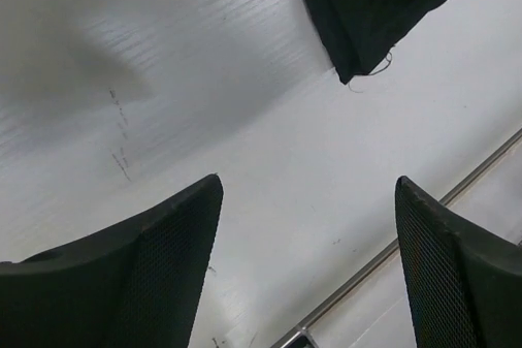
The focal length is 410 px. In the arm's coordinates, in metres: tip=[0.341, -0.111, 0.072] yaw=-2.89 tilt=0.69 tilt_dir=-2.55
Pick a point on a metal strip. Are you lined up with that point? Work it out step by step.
Metal strip: at (483, 167)
Spot straight below the gripper: (226, 105)
Offset right in the image ≈ 0.293 m
Offset up in the image ≈ -0.206 m
Image right, in the arm's axes = (cos(yaw), sin(yaw)) = (cos(-2.89), sin(-2.89)) = (-0.969, -0.249)
Image up, in the arm's axes = (-sin(yaw), cos(yaw)) = (0.249, -0.969)
Move = offset right × image right + offset up × image up = 0.293 × (-0.969, -0.249) + (-0.206) × (0.249, -0.969) = (-0.335, 0.127) m
Goal = tip + move = (0.341, -0.111) + (-0.335, 0.127) = (0.006, 0.016) m
Distance to move = √((-0.335)² + 0.127²) = 0.358 m
Lined up (within 0.02 m)? 0.358 ≥ 0.02, so no
